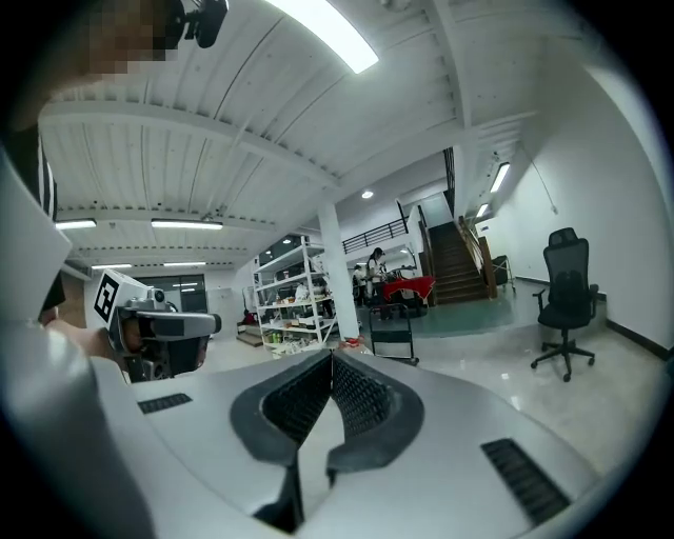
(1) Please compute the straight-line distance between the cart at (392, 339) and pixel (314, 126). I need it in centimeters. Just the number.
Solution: 259
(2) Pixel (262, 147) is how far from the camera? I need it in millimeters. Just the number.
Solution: 1392
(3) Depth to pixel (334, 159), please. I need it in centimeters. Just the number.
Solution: 198
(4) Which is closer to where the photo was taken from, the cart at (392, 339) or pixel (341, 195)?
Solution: cart at (392, 339)
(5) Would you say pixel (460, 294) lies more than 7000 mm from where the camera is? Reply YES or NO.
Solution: NO
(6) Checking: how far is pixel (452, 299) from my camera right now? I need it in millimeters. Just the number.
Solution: 3144
